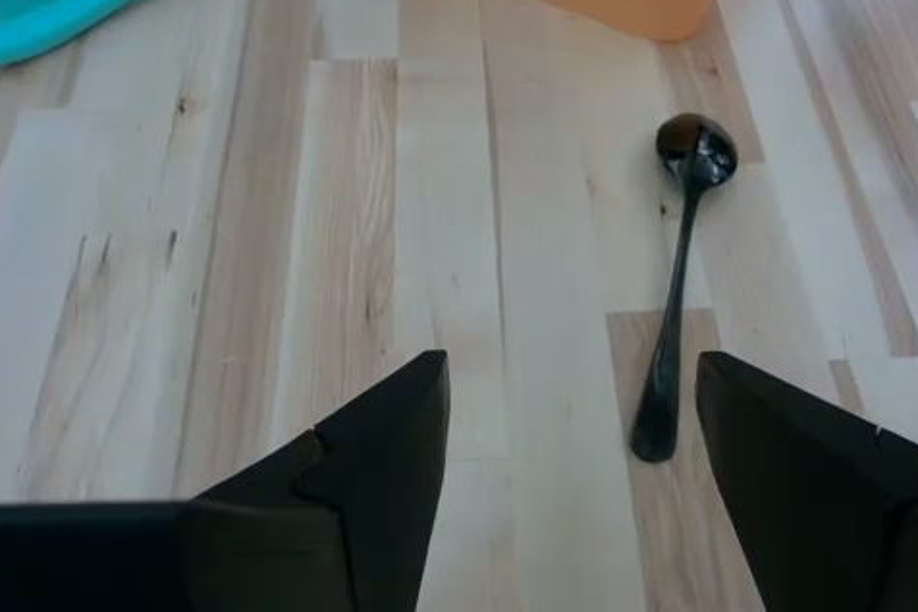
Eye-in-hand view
Move the jaws to point at the teal-and-white handle at x=24, y=35: how far each way? Tell me briefly. Answer: I'd say 24.7 centimetres to the left and 6.0 centimetres up.
